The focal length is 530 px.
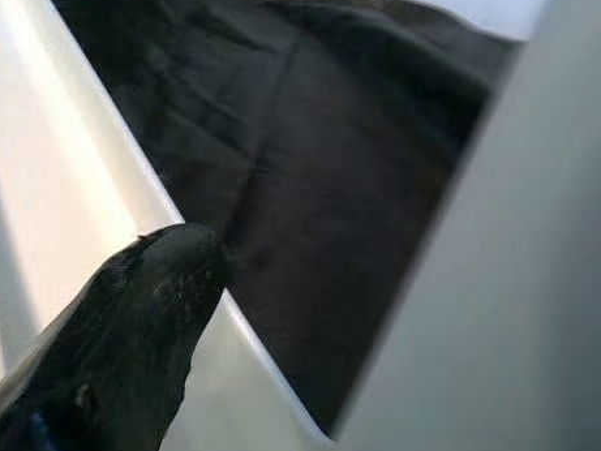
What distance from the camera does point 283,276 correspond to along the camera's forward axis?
187mm

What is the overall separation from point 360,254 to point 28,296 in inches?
4.37

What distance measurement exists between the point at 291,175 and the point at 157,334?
163 millimetres

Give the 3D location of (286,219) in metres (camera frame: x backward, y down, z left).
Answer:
(-0.212, -0.003, 0.006)

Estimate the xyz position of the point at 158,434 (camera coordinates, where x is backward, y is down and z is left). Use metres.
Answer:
(-0.082, 0.031, 0.021)

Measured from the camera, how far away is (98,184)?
18.8cm

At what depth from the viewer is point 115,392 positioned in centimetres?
6.7

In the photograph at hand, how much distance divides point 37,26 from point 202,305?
236mm

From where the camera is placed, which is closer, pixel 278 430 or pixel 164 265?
pixel 164 265

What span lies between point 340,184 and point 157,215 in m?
0.083

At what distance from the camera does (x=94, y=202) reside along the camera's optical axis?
7.18 inches

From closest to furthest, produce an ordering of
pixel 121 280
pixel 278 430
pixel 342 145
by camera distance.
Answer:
pixel 121 280, pixel 278 430, pixel 342 145

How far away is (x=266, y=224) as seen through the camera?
20.8 cm

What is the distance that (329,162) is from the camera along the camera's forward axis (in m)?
0.243

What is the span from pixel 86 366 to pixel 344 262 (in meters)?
0.140

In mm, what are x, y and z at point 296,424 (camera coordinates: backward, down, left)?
(-126, 46, 1)

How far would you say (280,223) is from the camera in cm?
21.0

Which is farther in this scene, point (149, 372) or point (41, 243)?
point (41, 243)

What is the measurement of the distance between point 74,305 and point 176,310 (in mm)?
14

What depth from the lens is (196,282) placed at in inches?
3.58

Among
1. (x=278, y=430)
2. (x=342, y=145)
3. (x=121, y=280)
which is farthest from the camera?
(x=342, y=145)

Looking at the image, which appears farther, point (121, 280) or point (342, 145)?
point (342, 145)

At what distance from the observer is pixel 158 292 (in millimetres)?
78
